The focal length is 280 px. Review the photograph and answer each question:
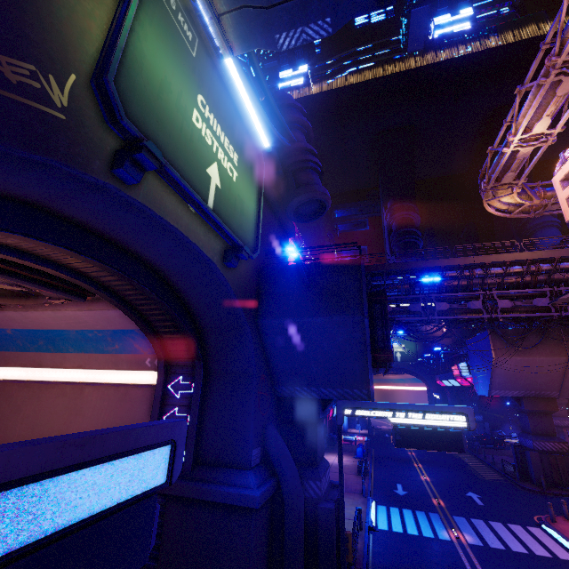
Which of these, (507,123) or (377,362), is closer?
(377,362)

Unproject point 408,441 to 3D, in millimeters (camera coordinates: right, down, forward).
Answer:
(4972, 6291, 11406)

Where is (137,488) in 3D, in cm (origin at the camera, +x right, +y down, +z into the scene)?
(-192, 267, 372)

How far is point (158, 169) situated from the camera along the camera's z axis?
6859 mm

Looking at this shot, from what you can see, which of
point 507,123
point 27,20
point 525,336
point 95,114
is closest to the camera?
point 27,20

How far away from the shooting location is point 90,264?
9.44m

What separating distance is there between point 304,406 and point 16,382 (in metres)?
16.0

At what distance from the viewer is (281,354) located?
1398 cm

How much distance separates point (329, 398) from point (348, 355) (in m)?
3.04

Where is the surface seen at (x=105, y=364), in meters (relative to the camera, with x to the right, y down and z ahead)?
(-9.62, 4.32, 15.28)

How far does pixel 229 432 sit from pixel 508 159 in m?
26.9

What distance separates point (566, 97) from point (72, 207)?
25.6 metres

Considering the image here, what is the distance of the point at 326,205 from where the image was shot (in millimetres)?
15734

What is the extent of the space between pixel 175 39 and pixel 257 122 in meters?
4.56

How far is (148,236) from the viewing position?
859cm

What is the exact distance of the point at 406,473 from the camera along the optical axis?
28562 millimetres

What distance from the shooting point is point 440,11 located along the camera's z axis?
7619 cm

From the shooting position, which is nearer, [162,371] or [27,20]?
[27,20]

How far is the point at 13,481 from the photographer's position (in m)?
2.46

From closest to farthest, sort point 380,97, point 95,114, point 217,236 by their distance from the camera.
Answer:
1. point 95,114
2. point 217,236
3. point 380,97

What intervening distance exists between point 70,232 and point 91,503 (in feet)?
23.3

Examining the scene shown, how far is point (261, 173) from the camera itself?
13.4 metres

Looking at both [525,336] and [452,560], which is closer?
[452,560]
